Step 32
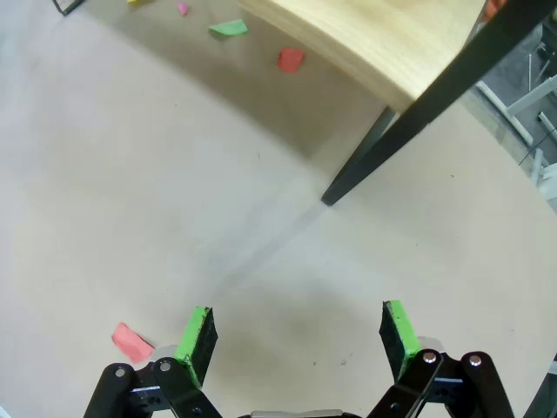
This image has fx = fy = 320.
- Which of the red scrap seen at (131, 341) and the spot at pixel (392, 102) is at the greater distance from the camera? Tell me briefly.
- The red scrap seen at (131, 341) is deeper.
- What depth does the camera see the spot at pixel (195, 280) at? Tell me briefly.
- The spot at pixel (195, 280) sits about 24.6 centimetres away.
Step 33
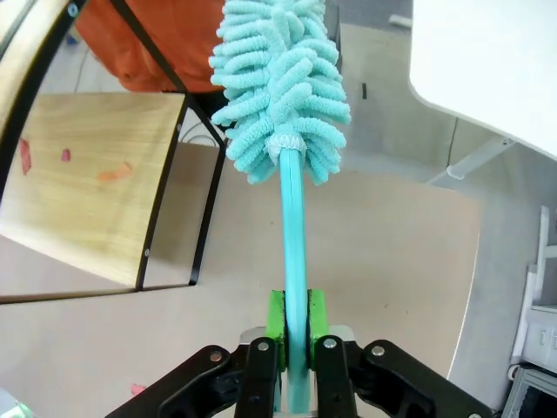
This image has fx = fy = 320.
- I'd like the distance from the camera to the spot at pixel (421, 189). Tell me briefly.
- 41.6 centimetres.
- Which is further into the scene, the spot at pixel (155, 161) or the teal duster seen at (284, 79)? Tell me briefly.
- I'd go with the spot at pixel (155, 161).
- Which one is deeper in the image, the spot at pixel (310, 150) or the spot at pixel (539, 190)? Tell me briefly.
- The spot at pixel (539, 190), by depth.
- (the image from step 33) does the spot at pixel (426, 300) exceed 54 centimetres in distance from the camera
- No
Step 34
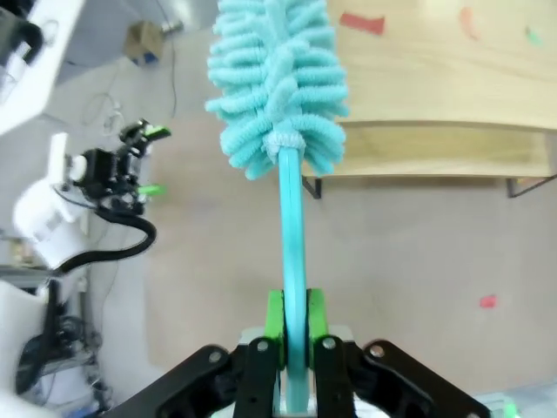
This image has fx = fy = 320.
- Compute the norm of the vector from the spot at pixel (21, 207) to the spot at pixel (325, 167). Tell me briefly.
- ~53.9 centimetres
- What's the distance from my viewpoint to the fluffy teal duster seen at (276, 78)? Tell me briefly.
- Somewhere near 11.9 centimetres.
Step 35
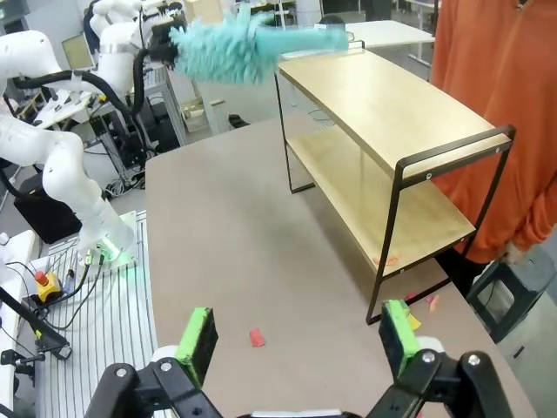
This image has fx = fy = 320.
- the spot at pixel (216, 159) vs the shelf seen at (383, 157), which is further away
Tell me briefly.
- The spot at pixel (216, 159), I'd say.
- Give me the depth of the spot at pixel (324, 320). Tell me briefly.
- 55.8 centimetres.
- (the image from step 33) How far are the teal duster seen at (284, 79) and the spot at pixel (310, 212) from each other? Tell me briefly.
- My estimate is 30.5 centimetres.
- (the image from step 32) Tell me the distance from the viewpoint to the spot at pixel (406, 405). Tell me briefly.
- About 7.2 centimetres from the camera.
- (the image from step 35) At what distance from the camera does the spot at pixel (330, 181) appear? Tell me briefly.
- Around 57.7 centimetres.
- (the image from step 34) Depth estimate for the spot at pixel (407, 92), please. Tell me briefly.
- 24.0 centimetres, roughly.
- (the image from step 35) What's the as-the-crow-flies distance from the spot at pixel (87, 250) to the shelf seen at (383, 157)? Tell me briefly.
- Just about 90.8 centimetres.
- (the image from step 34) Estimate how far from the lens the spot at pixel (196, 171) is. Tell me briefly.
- 67.8 centimetres.
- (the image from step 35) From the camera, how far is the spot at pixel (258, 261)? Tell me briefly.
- Around 67.2 centimetres.
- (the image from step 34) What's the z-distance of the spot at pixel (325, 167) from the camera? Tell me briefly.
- The camera is 14.4 centimetres from the spot at pixel (325, 167).
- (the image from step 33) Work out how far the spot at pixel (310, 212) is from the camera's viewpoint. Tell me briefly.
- It's roughly 42.6 centimetres from the lens.
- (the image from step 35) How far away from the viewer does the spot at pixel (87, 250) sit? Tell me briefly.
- Looks like 85.9 centimetres.
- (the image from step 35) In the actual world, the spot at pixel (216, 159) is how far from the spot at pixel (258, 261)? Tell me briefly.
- My estimate is 42.7 centimetres.
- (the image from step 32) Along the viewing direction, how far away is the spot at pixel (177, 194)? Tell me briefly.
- The camera is 25.5 centimetres from the spot at pixel (177, 194).
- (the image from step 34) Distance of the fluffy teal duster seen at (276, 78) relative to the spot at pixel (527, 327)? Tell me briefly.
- approx 66.1 centimetres
